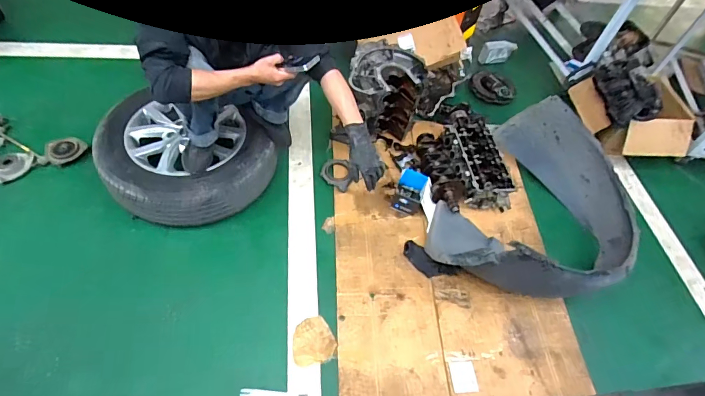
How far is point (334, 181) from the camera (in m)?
1.64
